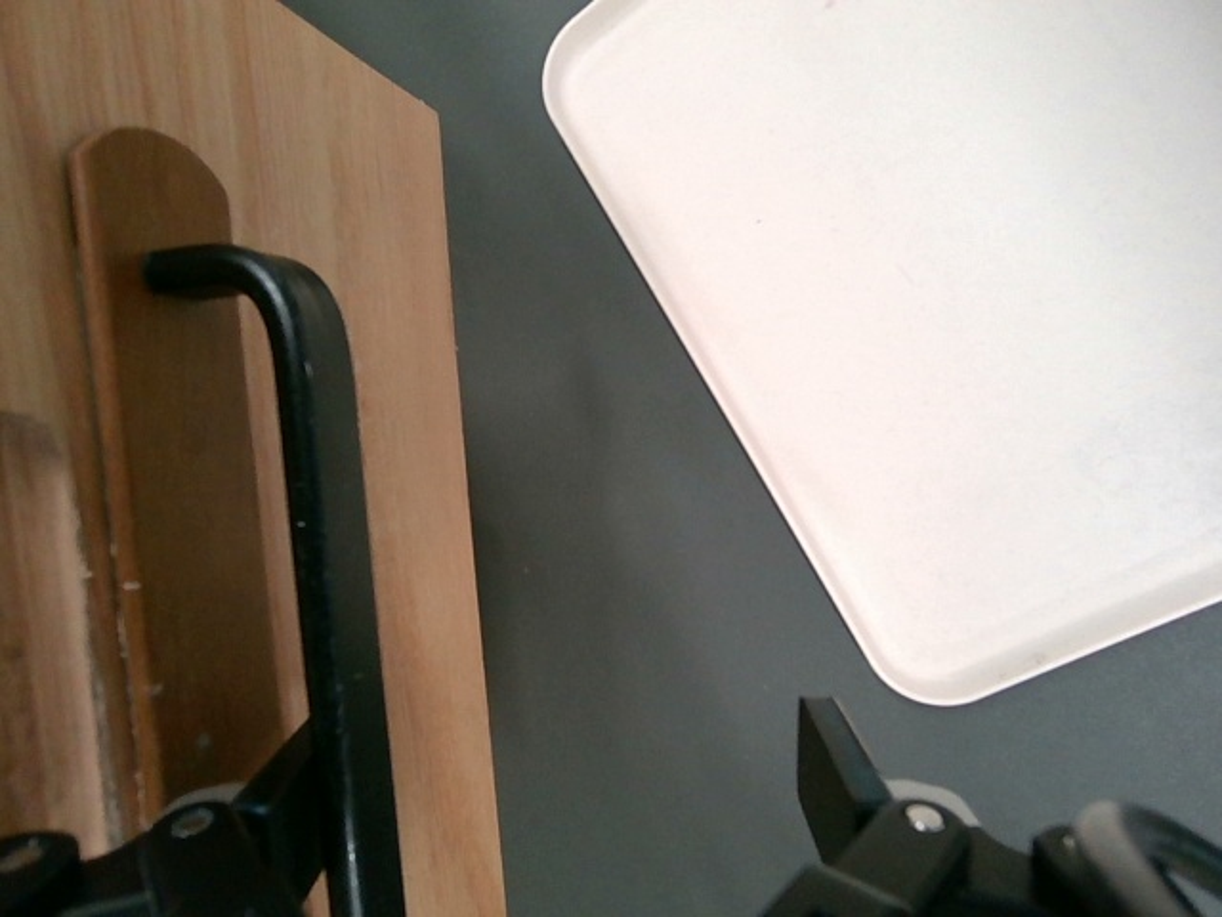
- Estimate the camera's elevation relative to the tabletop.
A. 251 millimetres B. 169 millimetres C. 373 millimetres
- C
